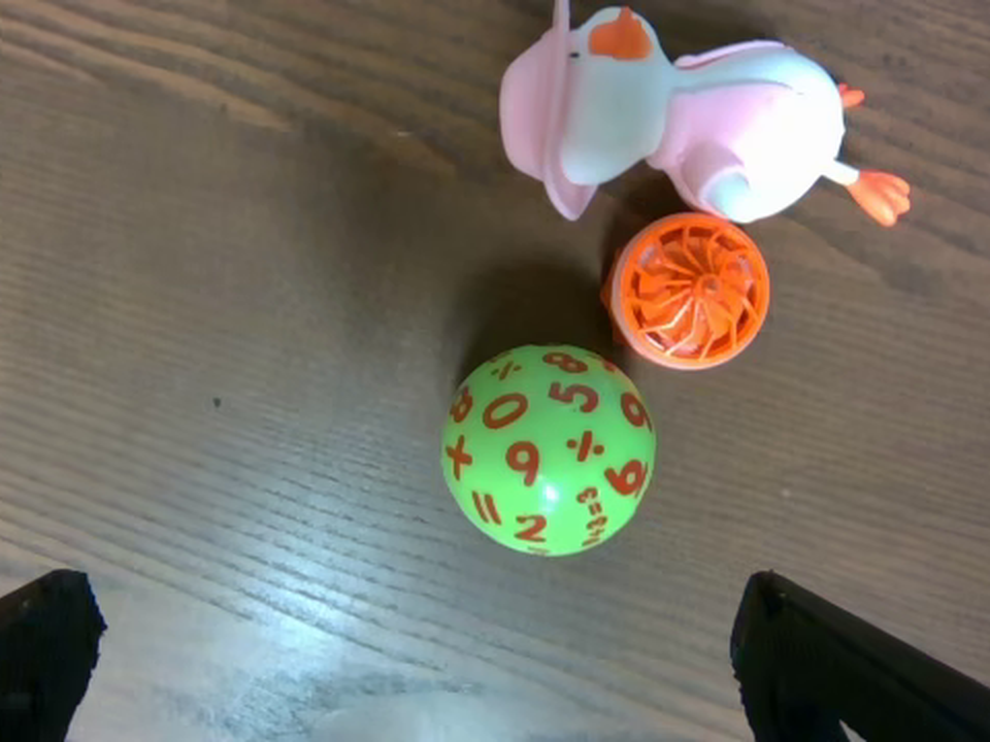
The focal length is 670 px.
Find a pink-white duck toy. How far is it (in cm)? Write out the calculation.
Location: (677, 124)
Edges: (499, 108), (842, 116)
Apparent size = √((842 − 499)² + (116 − 108)²) = 343 px
True size ≈ 10.1 cm
Distance = focal length × true size / apparent size = 670 × 10.1 / 343 = 19.7 cm
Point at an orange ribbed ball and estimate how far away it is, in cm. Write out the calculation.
Location: (687, 289)
Edges: (634, 348), (746, 236)
Apparent size = √((746 − 634)² + (348 − 236)²) = 158 px
True size ≈ 5.2 cm
Distance = focal length × true size / apparent size = 670 × 5.2 / 158 = 22.1 cm
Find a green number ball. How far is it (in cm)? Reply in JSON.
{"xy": [549, 452], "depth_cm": 18.2}
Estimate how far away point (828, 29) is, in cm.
23.9
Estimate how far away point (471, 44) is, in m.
0.24
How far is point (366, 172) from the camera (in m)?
0.24
